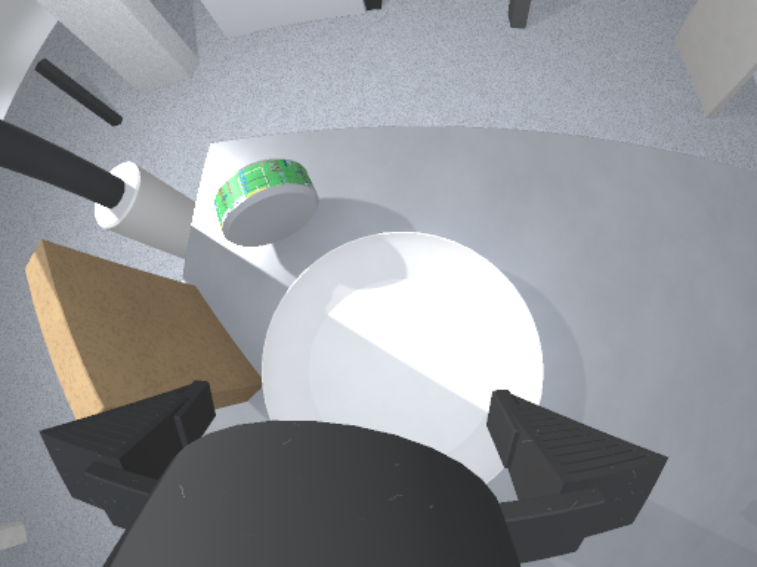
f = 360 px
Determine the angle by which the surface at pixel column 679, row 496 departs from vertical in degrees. 90 deg
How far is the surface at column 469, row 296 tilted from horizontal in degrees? 28 deg
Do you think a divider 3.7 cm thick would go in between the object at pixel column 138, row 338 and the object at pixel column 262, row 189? yes
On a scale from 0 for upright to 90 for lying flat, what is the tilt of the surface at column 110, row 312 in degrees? 0 deg
